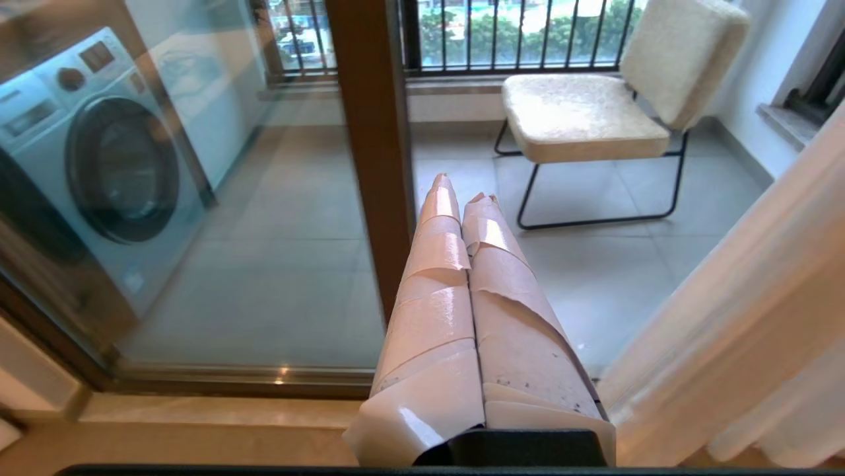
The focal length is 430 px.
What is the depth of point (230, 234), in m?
0.86
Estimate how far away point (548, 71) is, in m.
2.22
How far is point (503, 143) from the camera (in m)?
2.22
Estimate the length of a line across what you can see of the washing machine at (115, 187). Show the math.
True size ≈ 46.6 cm
Edges: (42, 62), (168, 277)
Apparent size = √((168 − 42)² + (277 − 62)²) = 249 px
